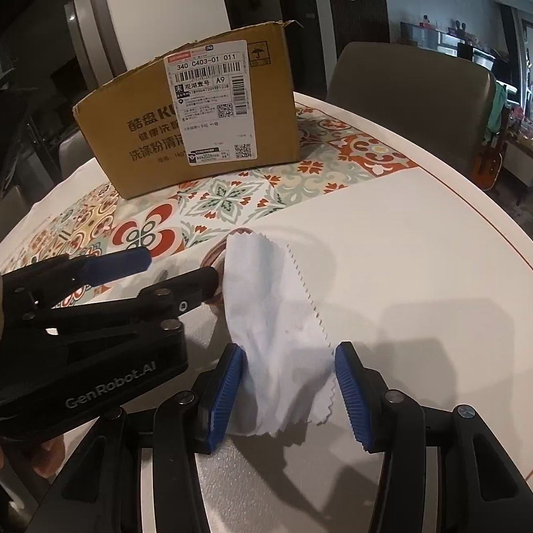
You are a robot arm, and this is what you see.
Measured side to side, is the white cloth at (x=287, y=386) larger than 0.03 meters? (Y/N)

Y

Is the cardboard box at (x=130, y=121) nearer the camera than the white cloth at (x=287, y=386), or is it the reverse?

white cloth

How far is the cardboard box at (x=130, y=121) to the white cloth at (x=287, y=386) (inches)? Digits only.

10.5

